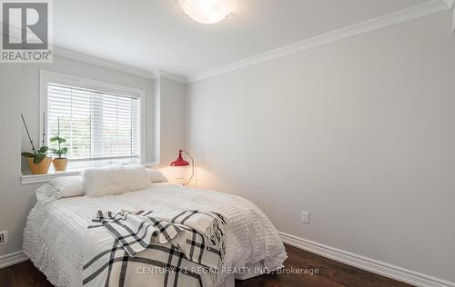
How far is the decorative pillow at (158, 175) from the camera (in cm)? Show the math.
Edge pixels: (146, 168), (167, 181)
Physical span ≈ 32.3 cm
Span in pixels = √((167 - 146)² + (181 - 168)²) = 25 px
Focal length ≈ 230 px
Distance from the camera = focal length · physical span / span in pixels = 230 · 32.3 / 25 = 297.2 cm
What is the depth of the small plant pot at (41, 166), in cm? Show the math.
Edge pixels: (27, 161), (51, 161)
Physical span ≈ 25.4 cm
Span in pixels = 51 - 27 = 24 px
Distance from the camera = focal length · physical span / span in pixels = 230 · 25.4 / 24 = 243.4 cm
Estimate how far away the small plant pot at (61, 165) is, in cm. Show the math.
Edge pixels: (52, 162), (68, 162)
Physical span ≈ 18.3 cm
Span in pixels = 68 - 52 = 16 px
Distance from the camera = focal length · physical span / span in pixels = 230 · 18.3 / 16 = 263.1 cm
